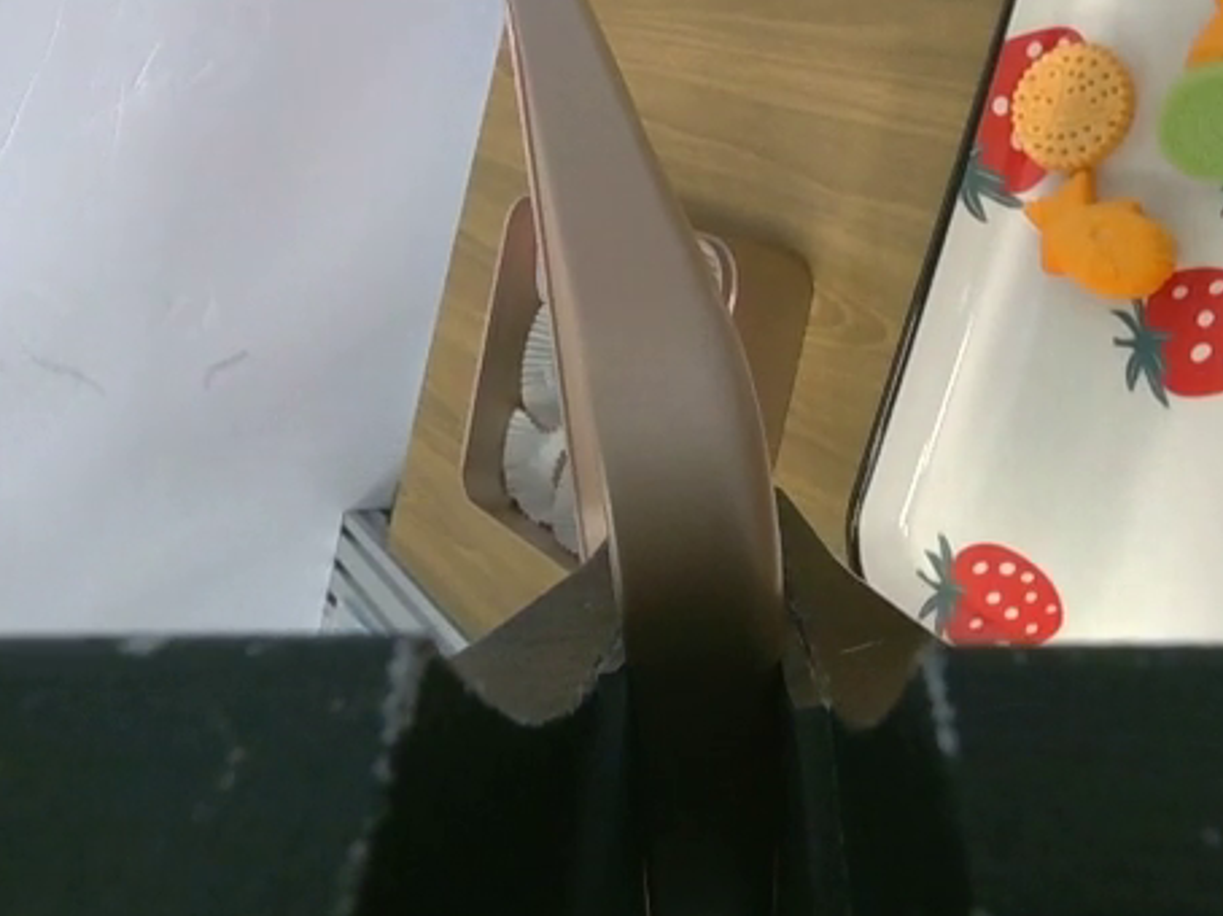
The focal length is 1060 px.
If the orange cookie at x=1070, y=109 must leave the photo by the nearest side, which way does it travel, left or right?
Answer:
right
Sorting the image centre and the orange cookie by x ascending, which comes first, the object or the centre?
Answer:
the centre
